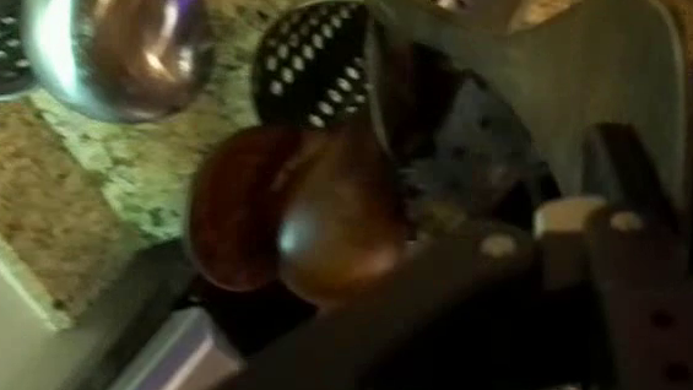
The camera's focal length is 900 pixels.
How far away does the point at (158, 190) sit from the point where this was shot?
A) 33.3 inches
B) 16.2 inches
A) 33.3 inches
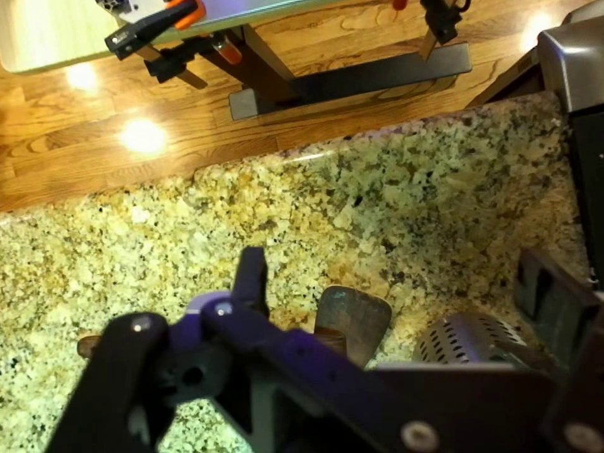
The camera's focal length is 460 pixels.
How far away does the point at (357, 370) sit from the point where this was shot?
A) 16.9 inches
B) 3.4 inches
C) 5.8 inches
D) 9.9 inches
B) 3.4 inches
